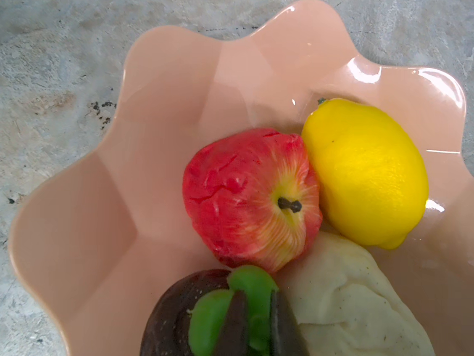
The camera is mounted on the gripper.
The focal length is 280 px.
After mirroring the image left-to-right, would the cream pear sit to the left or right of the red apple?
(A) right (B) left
B
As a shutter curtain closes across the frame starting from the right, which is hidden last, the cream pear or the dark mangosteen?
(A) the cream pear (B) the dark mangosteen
B
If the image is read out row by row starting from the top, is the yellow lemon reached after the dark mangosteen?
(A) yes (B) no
B
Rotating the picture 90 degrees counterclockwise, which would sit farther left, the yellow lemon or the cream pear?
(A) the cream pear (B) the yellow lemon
B
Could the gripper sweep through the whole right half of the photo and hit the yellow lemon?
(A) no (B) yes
B
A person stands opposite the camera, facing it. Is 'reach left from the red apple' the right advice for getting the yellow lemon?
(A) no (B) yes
B
